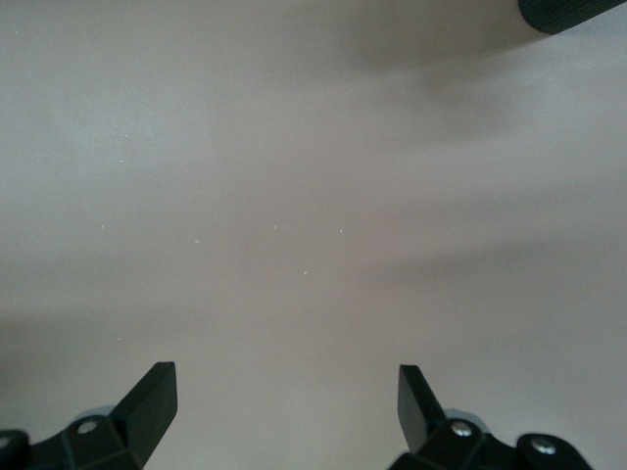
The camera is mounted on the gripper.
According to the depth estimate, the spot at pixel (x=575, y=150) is 500mm from the camera.
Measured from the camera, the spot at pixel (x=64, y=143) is 495mm away.
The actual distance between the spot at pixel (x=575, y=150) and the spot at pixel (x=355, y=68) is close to 313mm.
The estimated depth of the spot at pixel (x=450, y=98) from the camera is 485mm.
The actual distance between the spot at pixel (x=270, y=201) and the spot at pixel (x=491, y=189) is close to 299mm.
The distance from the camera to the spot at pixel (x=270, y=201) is 514mm.
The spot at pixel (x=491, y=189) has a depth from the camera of 511mm.
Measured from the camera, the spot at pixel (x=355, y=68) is 477mm away.
